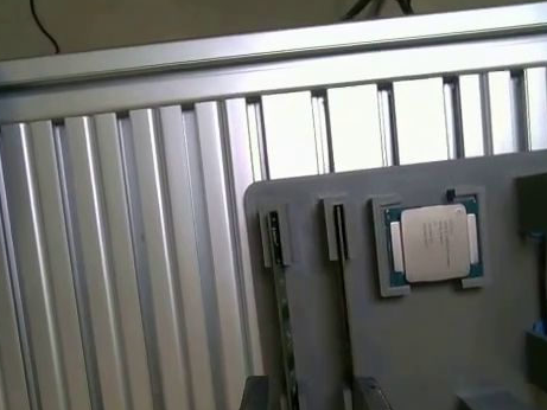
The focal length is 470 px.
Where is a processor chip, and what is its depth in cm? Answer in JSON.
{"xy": [433, 231], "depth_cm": 26.4}
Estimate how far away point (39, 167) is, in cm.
29.1
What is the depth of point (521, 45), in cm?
27.8
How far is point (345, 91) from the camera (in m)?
0.282
